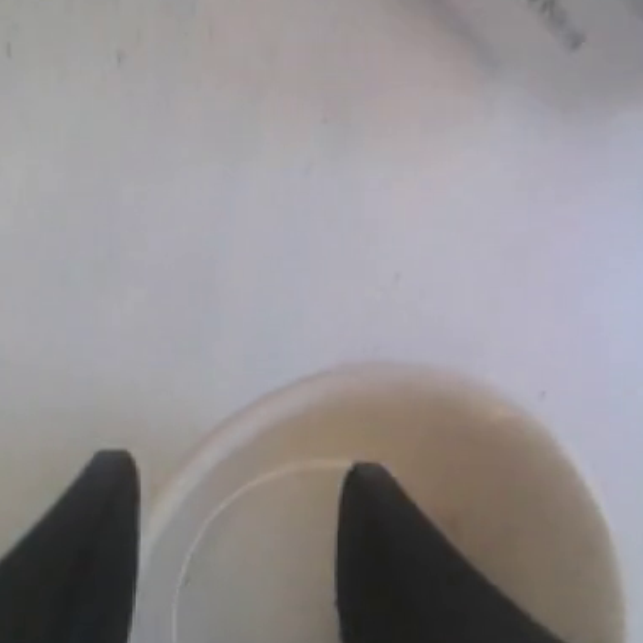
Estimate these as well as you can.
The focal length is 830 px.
Query: Estimate depth: the bowl at pixel column 477, row 470.
Result: 21.8 centimetres
Query: Which side would I find the bowl at pixel column 477, row 470 on relative to my fingers, left or right?
Result: right
